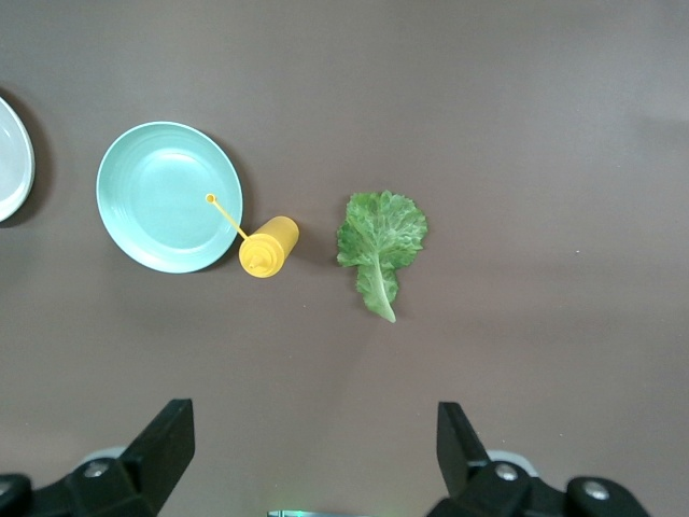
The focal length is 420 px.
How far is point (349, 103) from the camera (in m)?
0.529
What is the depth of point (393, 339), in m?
0.600
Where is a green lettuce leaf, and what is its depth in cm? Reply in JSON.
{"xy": [383, 228], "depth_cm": 54.7}
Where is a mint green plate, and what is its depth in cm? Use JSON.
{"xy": [158, 171], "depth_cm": 55.6}
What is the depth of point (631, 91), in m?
0.506
